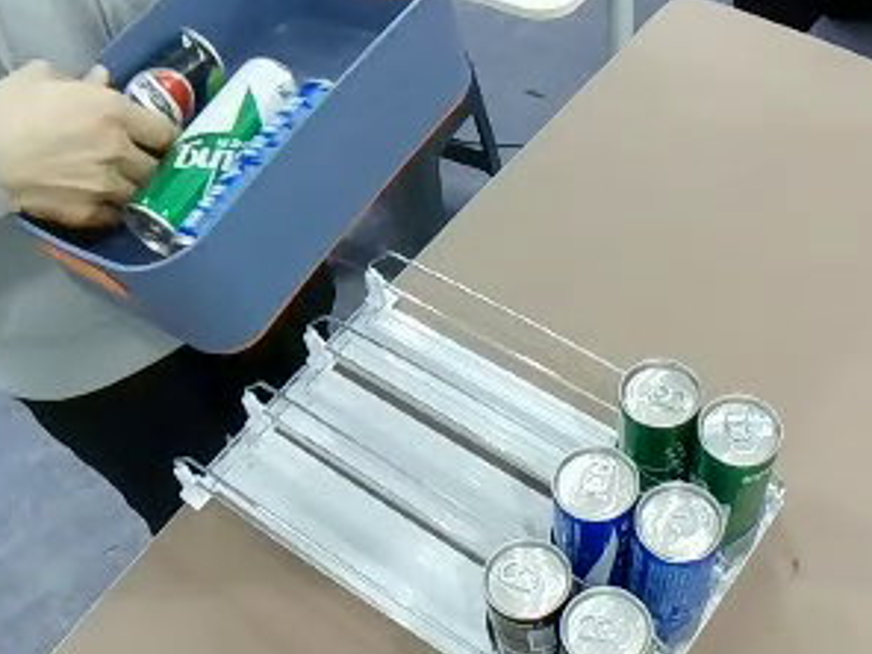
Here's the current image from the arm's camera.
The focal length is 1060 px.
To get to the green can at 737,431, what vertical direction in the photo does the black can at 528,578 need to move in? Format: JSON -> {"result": "up"}
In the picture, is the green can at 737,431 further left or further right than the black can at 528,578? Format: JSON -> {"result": "right"}
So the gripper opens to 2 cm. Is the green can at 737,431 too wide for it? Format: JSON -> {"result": true}
